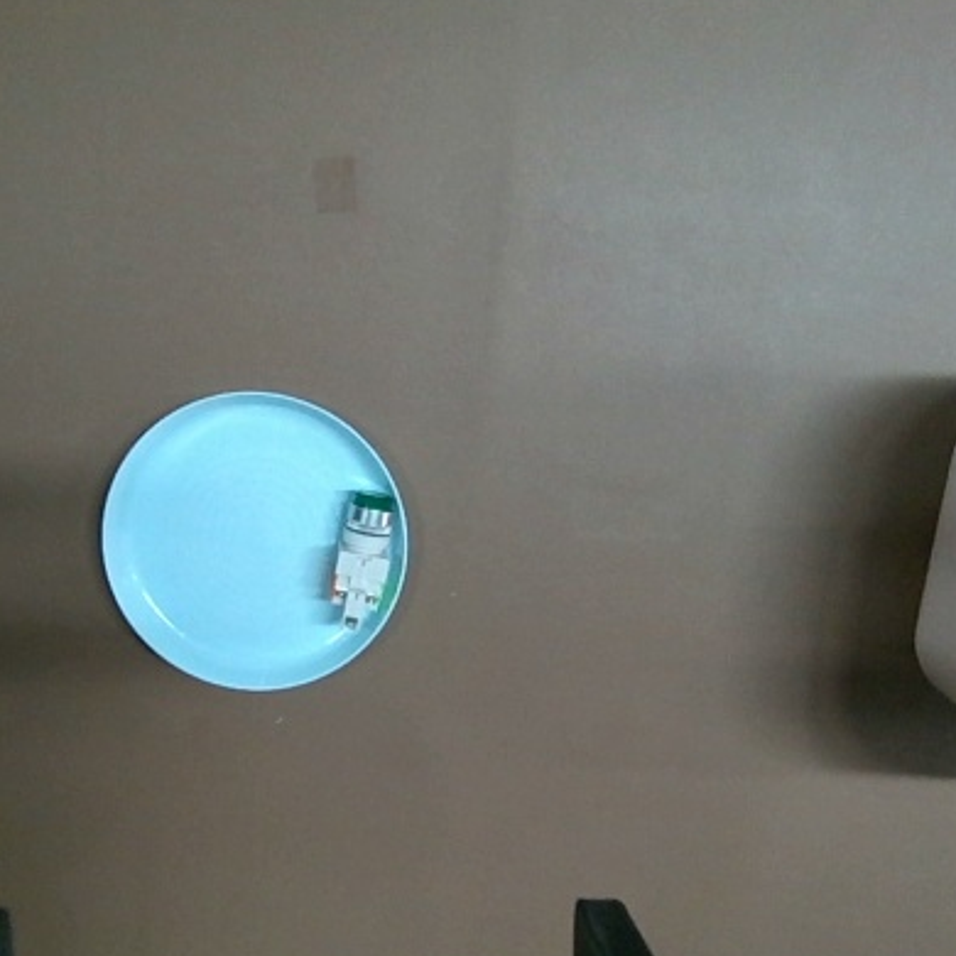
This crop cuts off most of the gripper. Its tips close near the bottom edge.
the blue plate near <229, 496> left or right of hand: left
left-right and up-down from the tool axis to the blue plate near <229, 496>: left: 0.070 m; up: 0.068 m
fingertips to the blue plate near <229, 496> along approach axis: 0.426 m
